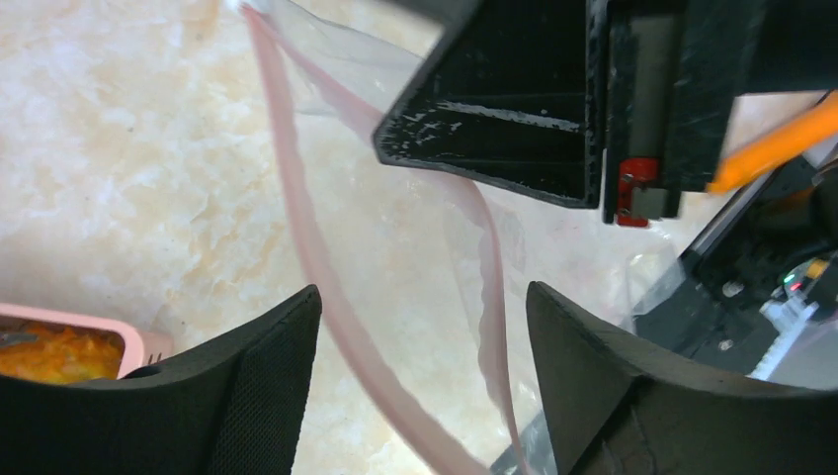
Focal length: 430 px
Work out how far the food at (71, 355) is from the camera's viewpoint. In inches, please.
9.5
How far is the food at (71, 355) displaced sideways from the gripper fingers, in inches?
left 8.0
